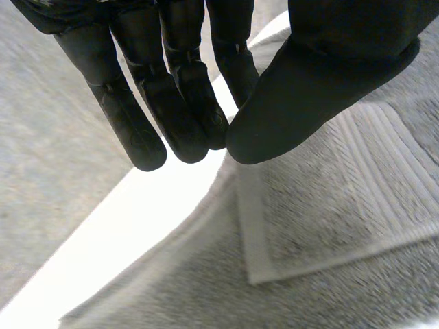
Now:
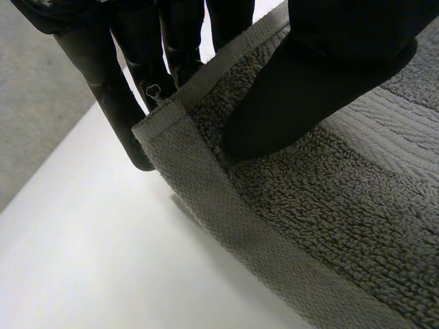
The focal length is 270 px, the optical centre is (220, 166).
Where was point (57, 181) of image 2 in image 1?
out of view
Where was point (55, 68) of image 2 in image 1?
[11, 220]
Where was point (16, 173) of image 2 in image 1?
out of view
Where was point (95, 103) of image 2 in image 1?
[55, 253]
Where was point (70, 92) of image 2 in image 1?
[25, 245]
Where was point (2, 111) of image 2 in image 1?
out of view
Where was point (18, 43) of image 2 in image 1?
out of view
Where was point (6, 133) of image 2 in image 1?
out of view
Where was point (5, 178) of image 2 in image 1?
out of view
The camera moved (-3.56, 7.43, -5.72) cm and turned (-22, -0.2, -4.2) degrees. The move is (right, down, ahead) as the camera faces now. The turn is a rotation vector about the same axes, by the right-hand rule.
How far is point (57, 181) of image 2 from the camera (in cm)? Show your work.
In image 1: out of view, so can't triangulate
Estimated depth ≈ 44.0 cm
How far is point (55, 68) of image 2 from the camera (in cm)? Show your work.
In image 1: (11, 220)
Lens distortion: small
Without the rotation = (11, 220) rotated by (22, 0.2, 4.2) degrees = (11, 99)
Parallax in x = 11 - 55 = -44 px
Pixels from centre = 11 - 220 = -209 px
Depth = (focal length × move right - pixels from centre × move ahead) / parallax = (270 × (-3.56) - (-209) × (-5.72)) / (-44) = (-961.2 - 1195.48) / (-44) = -2156.68 / (-44) = 49.0 cm
